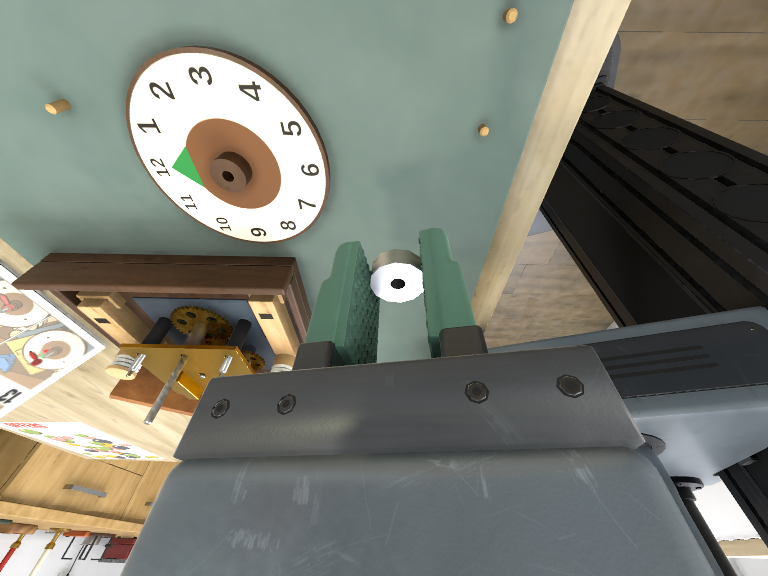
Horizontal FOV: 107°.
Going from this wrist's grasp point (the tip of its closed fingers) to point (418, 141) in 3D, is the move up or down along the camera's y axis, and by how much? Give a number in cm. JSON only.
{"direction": "up", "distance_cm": 8.4}

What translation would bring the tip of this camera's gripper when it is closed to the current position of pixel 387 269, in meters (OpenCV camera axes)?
(-0.005, 0.001, -0.011)

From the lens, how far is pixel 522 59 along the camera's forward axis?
0.150 metres

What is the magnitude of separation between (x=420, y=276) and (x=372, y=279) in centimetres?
2.1

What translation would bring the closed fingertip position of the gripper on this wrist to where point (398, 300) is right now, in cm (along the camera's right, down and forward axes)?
(0.1, 1.5, 0.3)

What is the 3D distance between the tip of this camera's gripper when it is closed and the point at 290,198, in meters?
0.117

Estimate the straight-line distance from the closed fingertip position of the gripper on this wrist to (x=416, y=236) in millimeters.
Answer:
109

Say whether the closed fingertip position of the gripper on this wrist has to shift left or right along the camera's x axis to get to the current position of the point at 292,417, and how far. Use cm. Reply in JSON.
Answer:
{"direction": "left", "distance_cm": 2.7}

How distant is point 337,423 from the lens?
61 mm

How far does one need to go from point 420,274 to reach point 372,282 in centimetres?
2.1

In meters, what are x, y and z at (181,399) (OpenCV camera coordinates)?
(-0.261, 0.144, 0.367)

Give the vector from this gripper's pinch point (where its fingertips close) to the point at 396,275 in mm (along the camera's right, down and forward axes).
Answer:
(-1, 4, -9)

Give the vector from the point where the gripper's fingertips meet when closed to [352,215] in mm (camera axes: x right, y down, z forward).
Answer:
(-30, -47, 89)

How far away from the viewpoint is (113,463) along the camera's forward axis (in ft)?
4.330

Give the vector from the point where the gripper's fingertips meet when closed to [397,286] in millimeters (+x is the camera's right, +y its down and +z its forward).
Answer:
(0, 8, -2)

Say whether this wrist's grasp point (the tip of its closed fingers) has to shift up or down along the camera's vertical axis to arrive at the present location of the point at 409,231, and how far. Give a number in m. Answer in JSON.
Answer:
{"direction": "up", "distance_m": 0.036}

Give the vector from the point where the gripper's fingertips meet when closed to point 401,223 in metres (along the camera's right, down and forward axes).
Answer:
(0.008, -0.042, 0.093)

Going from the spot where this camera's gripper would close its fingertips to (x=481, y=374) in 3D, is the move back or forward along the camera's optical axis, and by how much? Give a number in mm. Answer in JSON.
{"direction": "back", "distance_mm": 69}

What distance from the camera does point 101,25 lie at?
14.4 cm

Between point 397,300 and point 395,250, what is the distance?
0.025 meters
